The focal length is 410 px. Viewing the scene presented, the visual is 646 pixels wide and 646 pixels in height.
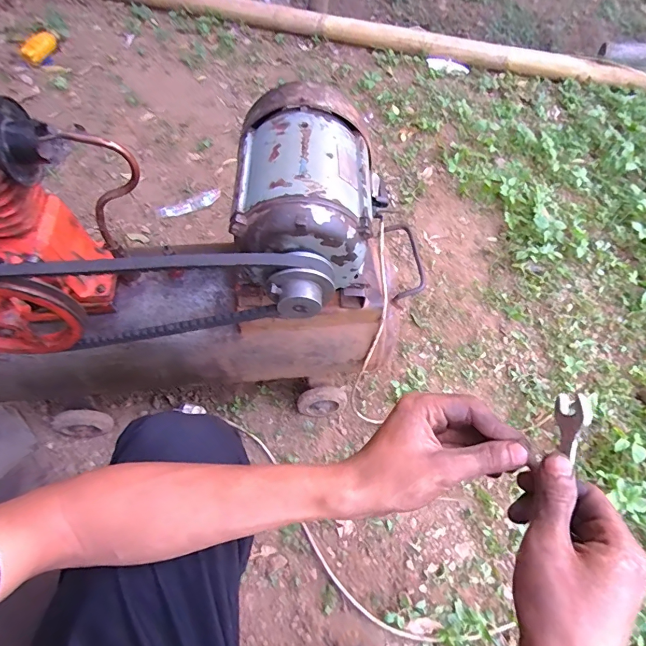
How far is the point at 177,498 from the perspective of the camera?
0.304m

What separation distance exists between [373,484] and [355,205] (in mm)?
276

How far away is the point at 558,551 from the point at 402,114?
1418 mm

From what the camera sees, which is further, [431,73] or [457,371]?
[431,73]

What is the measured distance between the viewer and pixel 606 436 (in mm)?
810

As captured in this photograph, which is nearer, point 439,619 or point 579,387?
point 439,619

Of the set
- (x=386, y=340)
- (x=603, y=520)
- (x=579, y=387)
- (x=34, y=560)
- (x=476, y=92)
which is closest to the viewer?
(x=603, y=520)

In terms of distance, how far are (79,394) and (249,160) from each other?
461 mm

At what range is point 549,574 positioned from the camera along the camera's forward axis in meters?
0.231

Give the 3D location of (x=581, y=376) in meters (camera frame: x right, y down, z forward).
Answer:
(0.558, 0.115, 0.882)

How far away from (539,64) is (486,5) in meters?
0.605

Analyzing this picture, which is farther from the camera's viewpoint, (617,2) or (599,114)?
(617,2)

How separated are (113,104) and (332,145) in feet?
3.671

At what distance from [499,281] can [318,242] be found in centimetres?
74.0

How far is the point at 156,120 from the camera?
124.8cm

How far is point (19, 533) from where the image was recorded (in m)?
0.278

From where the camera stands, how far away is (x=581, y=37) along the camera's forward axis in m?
1.713

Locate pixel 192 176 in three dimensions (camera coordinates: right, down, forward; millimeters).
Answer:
(-378, -425, 1175)

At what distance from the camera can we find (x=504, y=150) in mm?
1271

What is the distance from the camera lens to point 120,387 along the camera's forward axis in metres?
0.635

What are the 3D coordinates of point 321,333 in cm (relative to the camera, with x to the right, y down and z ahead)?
(-0.2, 1.6, 60.8)

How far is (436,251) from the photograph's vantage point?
106.6 cm

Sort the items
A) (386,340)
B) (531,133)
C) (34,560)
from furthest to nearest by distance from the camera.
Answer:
(531,133)
(386,340)
(34,560)
